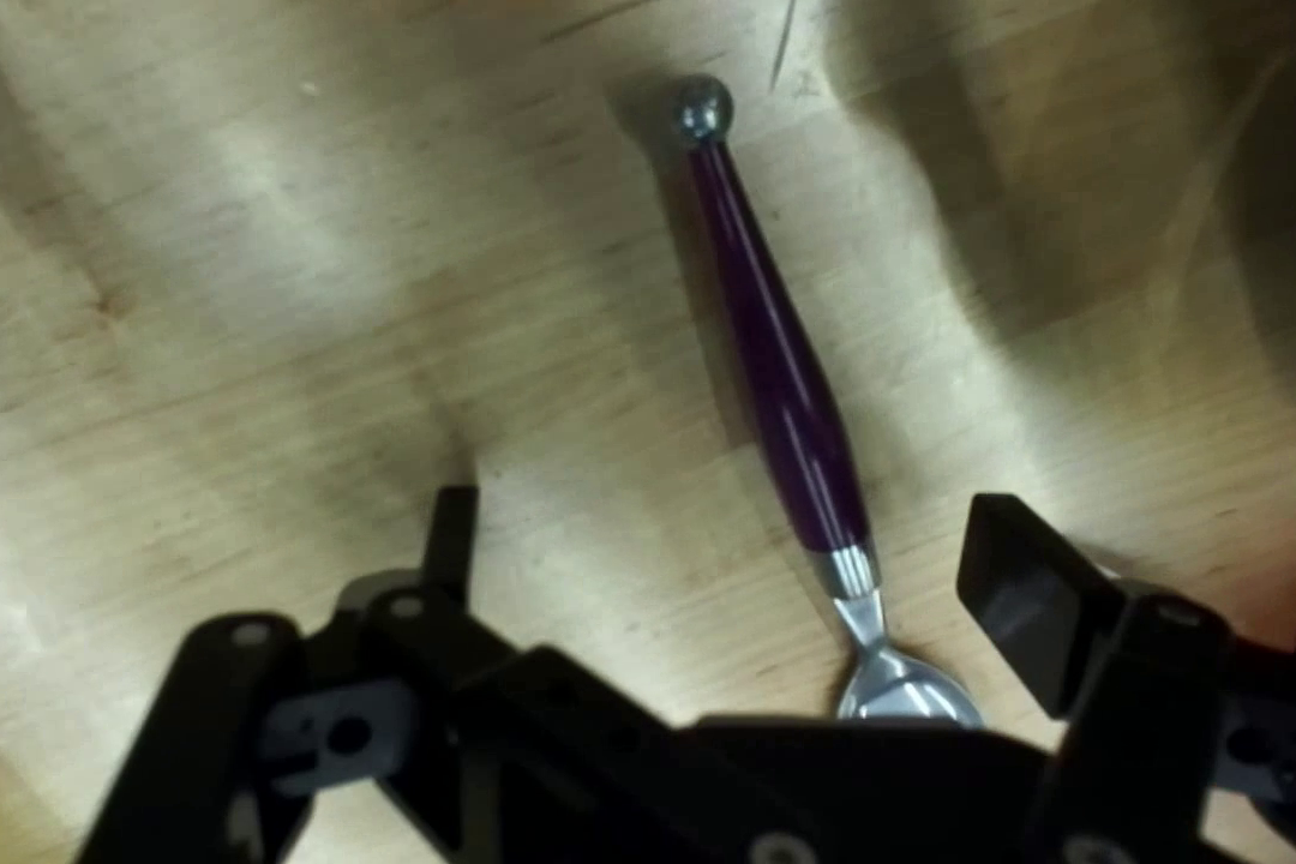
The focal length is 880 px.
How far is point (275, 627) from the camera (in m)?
0.108
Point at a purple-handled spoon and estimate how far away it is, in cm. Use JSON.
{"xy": [903, 688], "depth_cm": 17.7}
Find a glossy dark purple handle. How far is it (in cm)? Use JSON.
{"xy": [807, 448], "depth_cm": 15.3}
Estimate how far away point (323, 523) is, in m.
0.160
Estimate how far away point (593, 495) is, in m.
0.164
